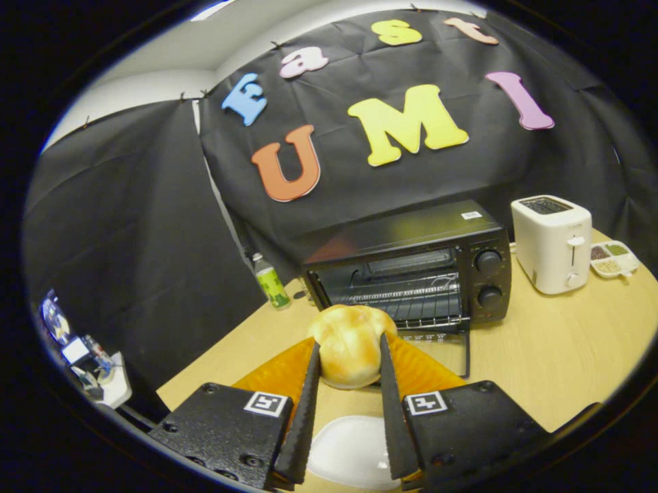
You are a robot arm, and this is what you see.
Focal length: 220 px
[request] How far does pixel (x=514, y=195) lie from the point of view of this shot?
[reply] About 19.8 in.
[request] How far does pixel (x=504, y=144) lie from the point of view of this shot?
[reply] About 18.3 in.
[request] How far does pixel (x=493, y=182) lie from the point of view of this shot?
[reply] About 20.6 in.
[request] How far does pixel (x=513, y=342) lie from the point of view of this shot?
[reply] About 8.7 in.
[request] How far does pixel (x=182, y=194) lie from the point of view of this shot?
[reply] About 33.8 in.
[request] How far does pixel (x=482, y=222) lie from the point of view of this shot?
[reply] About 10.1 in.
